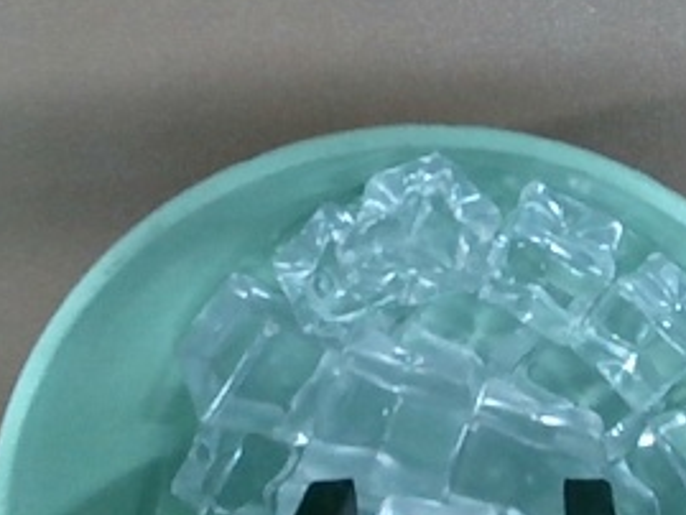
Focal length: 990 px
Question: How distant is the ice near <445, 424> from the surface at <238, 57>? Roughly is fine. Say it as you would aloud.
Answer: eight centimetres

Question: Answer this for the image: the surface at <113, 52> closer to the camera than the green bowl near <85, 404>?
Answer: no

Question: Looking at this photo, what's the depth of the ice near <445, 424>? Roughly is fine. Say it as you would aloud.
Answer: seventeen centimetres

